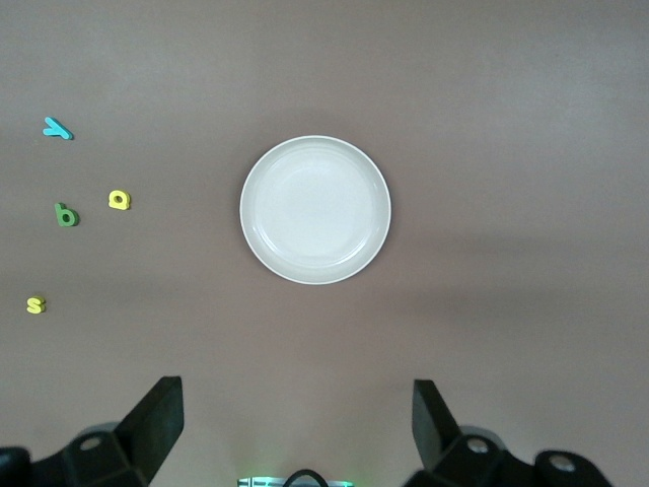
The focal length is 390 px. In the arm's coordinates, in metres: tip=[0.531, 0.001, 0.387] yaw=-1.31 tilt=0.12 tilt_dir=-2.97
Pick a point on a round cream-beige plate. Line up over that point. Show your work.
Round cream-beige plate: pixel (314, 209)
Spot straight below the gripper: (318, 223)
Offset right in the picture ~ -0.005 m
Offset up in the picture ~ 0.020 m
Picture right, in the arm's axes = (cos(yaw), sin(yaw)) = (cos(-1.31), sin(-1.31)) = (0.258, -0.966)
Picture up, in the arm's axes = (-sin(yaw), cos(yaw)) = (0.966, 0.258)
Move = offset right * picture right + offset up * picture up = -0.005 * (0.258, -0.966) + 0.020 * (0.966, 0.258) = (0.018, 0.010) m
New position = tip + move = (0.531, 0.001) + (0.018, 0.010) = (0.549, 0.011) m
Length of the move = sqrt(0.018**2 + 0.010**2) = 0.021 m
Lined up to begin with (within 0.02 m)? 0.021 >= 0.02, so no
